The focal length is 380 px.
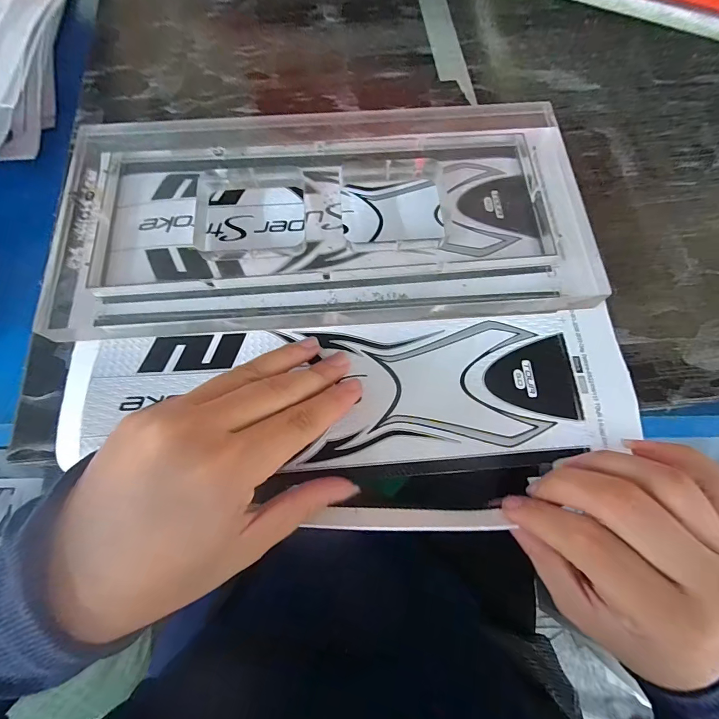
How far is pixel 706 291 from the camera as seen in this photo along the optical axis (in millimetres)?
236

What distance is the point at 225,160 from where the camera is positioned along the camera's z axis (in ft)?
0.830

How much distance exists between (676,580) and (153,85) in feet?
1.454

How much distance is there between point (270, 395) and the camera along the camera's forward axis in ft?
0.567

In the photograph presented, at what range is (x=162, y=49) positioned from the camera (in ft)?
1.029

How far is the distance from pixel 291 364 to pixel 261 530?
3.18 inches

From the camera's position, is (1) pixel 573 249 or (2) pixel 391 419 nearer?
(2) pixel 391 419

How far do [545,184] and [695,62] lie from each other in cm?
19.7

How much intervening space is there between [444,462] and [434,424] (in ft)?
0.068

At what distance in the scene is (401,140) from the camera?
0.254 m

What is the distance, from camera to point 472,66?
306 mm

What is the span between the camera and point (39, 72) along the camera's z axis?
299 millimetres

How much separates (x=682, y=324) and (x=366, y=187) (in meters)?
0.216

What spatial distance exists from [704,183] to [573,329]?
161mm

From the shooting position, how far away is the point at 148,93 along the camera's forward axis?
0.295 m

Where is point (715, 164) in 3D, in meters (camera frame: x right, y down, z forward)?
(0.255, -0.139, 0.270)

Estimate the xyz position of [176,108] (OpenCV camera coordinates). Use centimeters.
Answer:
(-14.1, -19.3, 29.1)

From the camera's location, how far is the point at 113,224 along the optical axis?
0.773 ft

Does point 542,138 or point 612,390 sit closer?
point 612,390

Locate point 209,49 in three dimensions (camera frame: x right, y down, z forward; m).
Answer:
(-0.125, -0.257, 0.313)

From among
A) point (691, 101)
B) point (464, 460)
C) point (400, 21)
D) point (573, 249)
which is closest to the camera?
point (464, 460)

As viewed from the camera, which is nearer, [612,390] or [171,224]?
[612,390]

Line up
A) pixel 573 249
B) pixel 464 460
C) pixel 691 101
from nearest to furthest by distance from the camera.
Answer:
pixel 464 460 → pixel 573 249 → pixel 691 101
